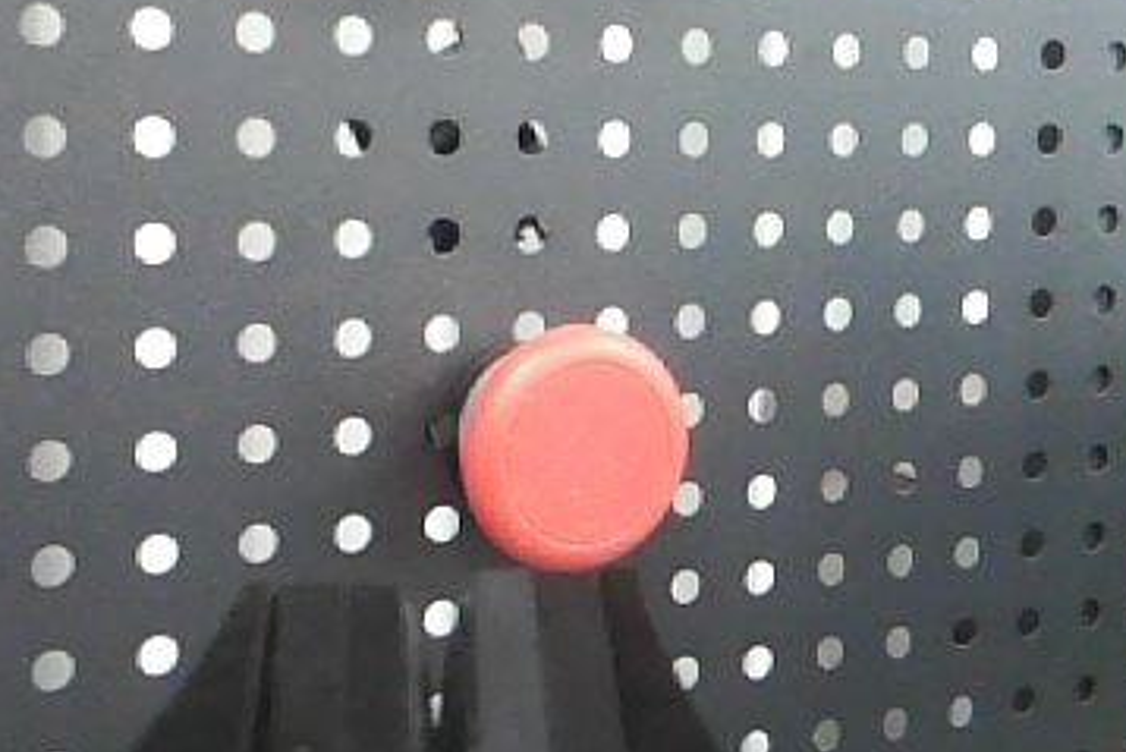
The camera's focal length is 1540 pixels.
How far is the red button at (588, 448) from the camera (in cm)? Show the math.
Real span: about 3.7 cm
Opposite edges: (457, 448), (687, 448)
Apparent span = 687 - 457 = 230 px
Distance from the camera = focal length * real span / apparent span = 1540 * 3.7 / 230 = 24.8 cm
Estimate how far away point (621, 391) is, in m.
0.241
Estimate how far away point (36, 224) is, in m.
0.226
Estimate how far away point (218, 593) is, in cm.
24.3
